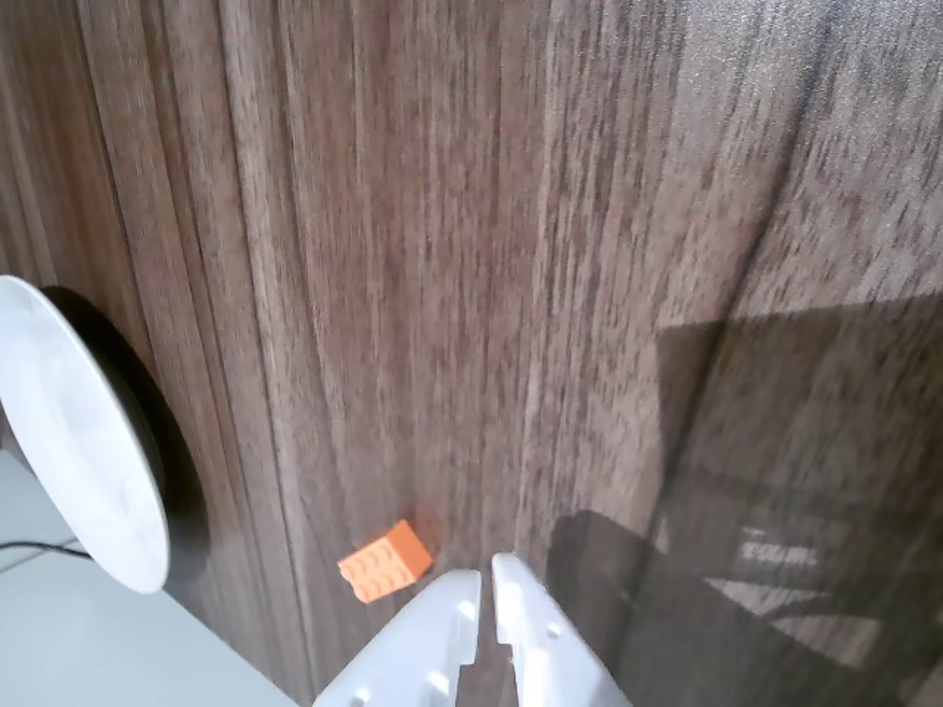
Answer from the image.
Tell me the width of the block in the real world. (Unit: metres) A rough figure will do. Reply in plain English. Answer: Edge to edge, the block spans 0.02 meters.
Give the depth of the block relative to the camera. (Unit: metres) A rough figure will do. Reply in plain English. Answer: The depth at the block is 0.17 meters.
